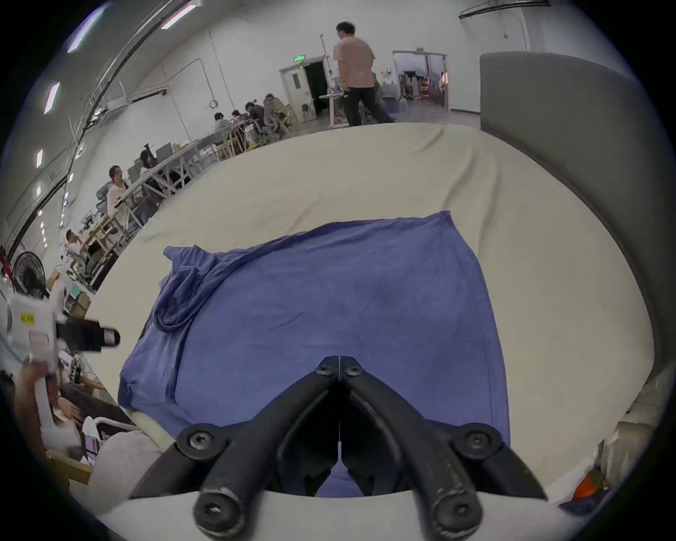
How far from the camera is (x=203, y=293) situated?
28.6 centimetres

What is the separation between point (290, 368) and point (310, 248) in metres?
0.185

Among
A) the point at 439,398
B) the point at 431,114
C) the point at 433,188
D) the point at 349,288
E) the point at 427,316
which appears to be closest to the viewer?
the point at 439,398

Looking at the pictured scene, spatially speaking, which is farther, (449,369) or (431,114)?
(431,114)

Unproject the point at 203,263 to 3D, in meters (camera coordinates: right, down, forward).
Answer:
(-0.256, -0.013, 0.327)

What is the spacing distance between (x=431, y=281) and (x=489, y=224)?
0.183 meters

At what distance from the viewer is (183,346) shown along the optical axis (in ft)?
0.762

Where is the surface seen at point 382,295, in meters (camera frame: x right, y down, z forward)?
(0.054, 0.030, 0.238)

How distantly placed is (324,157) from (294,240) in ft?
1.466

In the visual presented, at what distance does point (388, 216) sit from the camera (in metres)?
0.338

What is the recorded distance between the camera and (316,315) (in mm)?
236

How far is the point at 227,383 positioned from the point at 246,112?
529.2cm

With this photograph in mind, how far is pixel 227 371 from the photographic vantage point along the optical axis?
0.202 meters

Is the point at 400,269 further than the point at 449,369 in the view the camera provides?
Yes

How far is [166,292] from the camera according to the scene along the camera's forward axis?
26.4 cm

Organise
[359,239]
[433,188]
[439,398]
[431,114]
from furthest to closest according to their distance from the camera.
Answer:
[431,114] → [433,188] → [359,239] → [439,398]

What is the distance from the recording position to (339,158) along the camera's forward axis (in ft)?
1.920

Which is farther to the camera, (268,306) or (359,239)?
(359,239)

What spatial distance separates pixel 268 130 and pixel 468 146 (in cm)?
464.0

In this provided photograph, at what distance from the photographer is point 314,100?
4.961 metres

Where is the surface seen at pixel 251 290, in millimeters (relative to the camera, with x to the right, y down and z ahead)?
(-129, 30, 281)

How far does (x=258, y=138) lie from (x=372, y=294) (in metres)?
5.032

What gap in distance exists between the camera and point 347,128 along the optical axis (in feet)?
3.236
